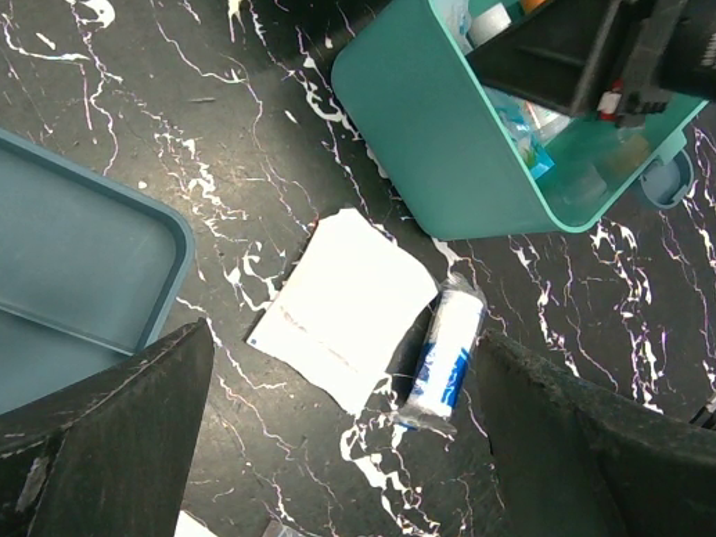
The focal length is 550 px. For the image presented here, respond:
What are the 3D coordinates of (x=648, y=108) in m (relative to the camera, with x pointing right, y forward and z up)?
(0.141, 0.263, 0.077)

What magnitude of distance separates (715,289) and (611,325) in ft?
0.513

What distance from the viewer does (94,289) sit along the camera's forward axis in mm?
289

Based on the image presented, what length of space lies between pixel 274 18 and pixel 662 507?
1.141 feet

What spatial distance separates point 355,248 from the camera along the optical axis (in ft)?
1.151

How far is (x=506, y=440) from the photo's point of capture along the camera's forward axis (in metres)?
0.119

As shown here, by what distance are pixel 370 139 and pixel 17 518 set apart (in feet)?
1.049

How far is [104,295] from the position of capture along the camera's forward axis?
291 millimetres

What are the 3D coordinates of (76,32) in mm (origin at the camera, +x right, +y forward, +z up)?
(-153, 290, 129)

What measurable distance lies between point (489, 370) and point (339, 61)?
0.254 m

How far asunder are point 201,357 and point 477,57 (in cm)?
23.6

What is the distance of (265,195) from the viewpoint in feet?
1.102

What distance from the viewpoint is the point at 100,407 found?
0.087m

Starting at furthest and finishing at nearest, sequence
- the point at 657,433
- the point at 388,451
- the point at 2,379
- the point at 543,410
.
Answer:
the point at 388,451
the point at 2,379
the point at 543,410
the point at 657,433

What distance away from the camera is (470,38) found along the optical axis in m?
0.386

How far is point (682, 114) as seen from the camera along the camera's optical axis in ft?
1.122

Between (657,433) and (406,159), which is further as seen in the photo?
(406,159)

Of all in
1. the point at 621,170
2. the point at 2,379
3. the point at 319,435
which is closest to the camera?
the point at 2,379

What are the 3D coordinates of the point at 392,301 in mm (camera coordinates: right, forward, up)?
(22, 354, -21)

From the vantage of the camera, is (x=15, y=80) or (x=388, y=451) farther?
(x=388, y=451)

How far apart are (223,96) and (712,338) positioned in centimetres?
51.4

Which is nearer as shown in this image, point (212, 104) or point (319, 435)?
point (212, 104)

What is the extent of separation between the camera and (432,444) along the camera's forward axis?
387 millimetres
